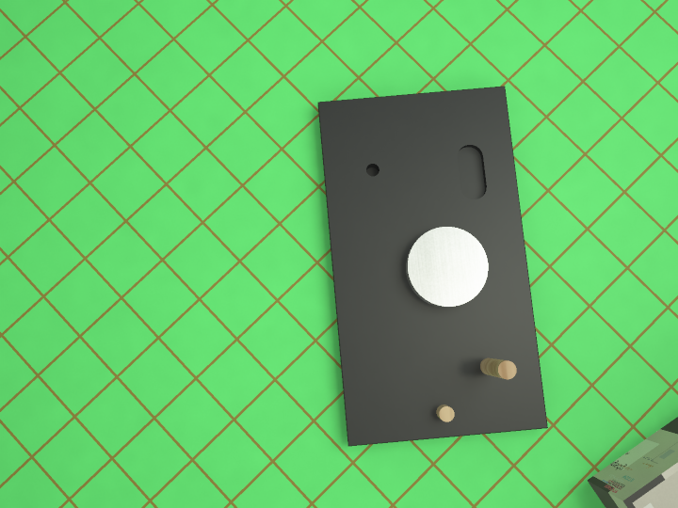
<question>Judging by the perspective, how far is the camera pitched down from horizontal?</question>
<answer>Approx. 83°</answer>
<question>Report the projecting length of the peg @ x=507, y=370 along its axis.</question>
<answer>Approx. 3cm</answer>
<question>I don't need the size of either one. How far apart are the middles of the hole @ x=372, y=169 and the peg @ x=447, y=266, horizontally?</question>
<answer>Approx. 6cm</answer>
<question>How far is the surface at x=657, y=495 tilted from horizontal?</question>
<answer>Approx. 0°</answer>
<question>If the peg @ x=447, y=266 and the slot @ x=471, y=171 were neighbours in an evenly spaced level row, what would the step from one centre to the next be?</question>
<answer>Approx. 5cm</answer>
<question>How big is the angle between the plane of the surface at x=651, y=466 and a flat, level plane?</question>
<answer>Approx. 90°</answer>
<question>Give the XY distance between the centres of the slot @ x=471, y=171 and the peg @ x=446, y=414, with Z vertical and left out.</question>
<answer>Approx. 11cm</answer>
